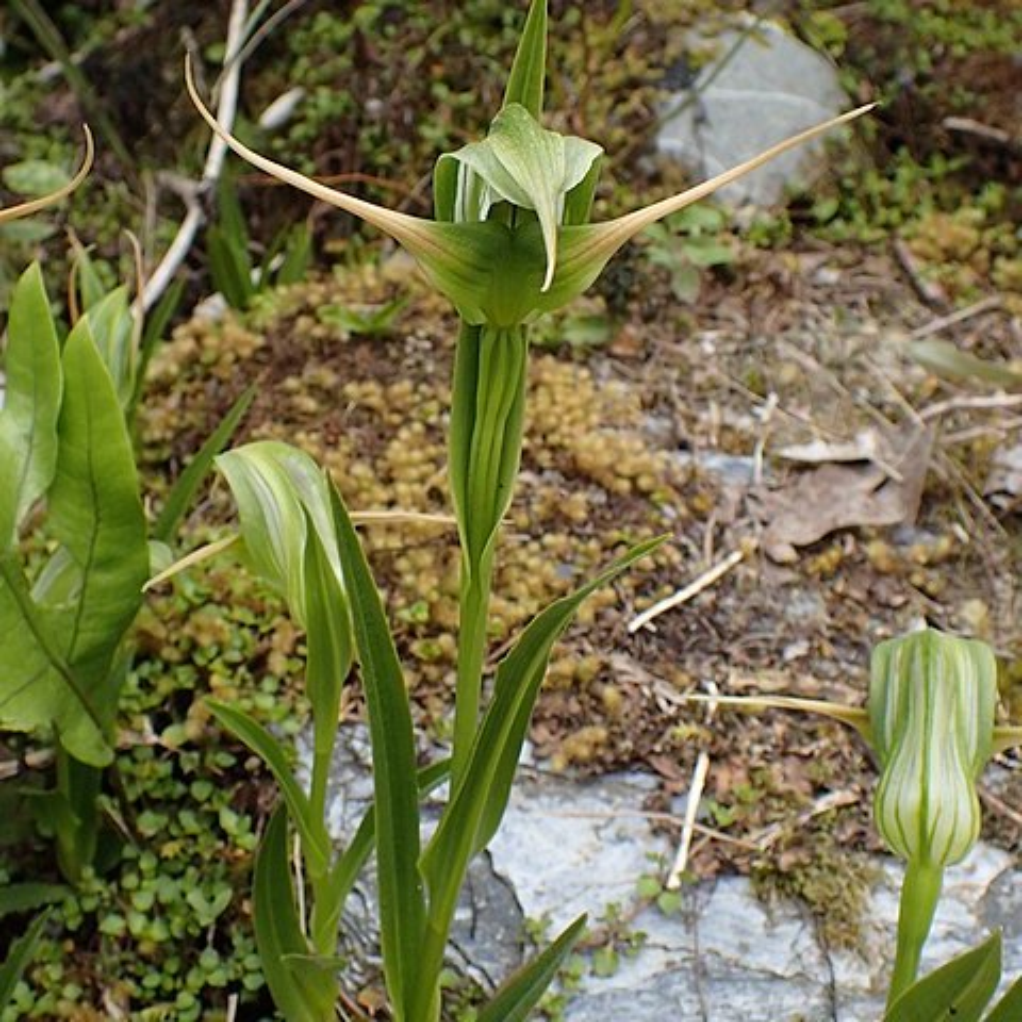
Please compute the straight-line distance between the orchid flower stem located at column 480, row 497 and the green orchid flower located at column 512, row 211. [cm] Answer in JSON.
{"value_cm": 5.7}
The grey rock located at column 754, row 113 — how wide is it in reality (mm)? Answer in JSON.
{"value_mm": 56}
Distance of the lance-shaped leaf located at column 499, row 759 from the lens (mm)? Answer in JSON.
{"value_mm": 455}
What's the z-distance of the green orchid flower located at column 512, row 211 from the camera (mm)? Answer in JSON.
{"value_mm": 394}
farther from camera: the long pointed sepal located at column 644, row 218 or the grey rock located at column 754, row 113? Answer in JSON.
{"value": "grey rock"}
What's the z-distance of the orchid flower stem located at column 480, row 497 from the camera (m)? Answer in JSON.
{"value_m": 0.426}
